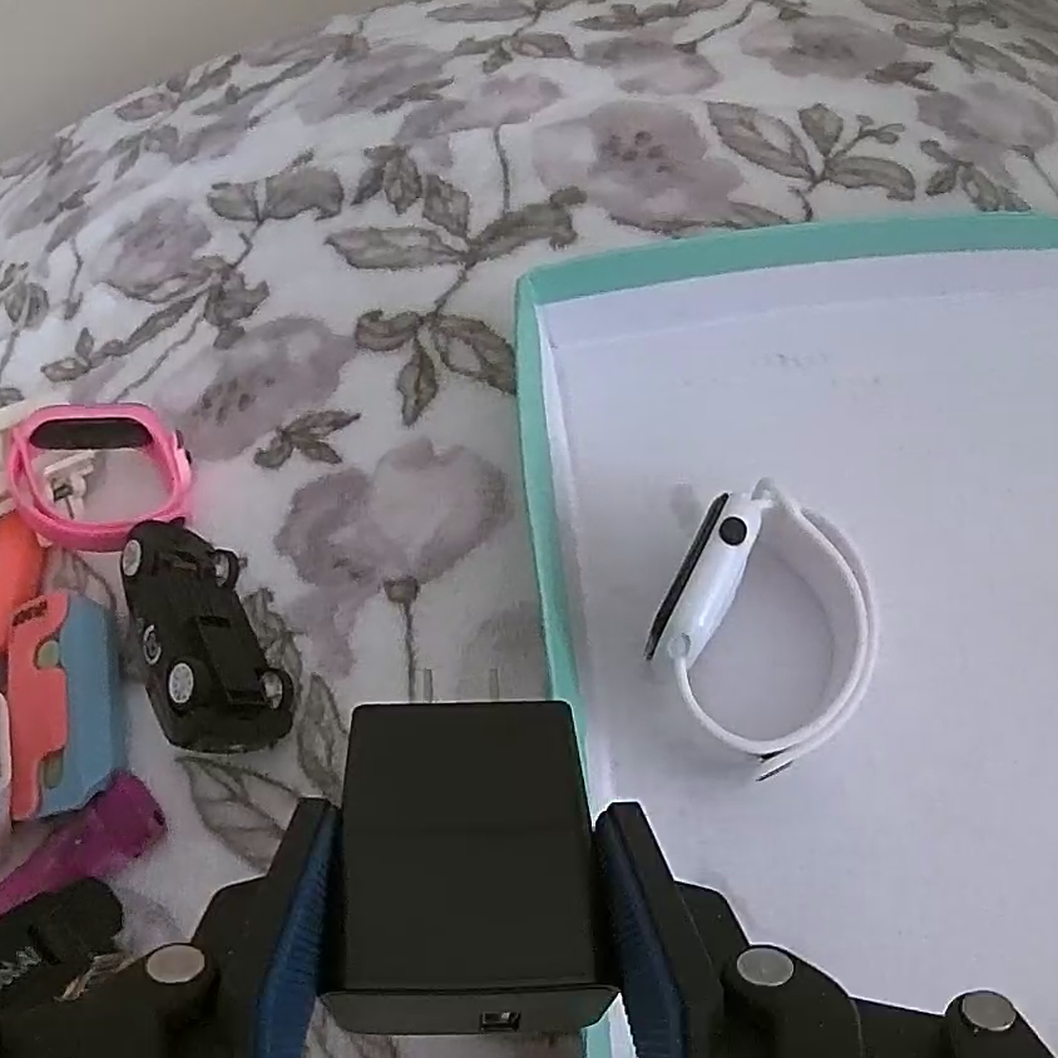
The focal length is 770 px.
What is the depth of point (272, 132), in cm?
30.0
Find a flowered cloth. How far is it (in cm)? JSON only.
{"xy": [282, 245], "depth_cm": 26.7}
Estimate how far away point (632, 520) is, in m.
0.19
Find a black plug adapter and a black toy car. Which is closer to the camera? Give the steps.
Black plug adapter: pixel (470, 924), depth: about 10.0 cm
Black toy car: pixel (212, 686), depth: about 17.7 cm
Comparison: 10.0 < 17.7
Closer: black plug adapter
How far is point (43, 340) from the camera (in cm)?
29.2
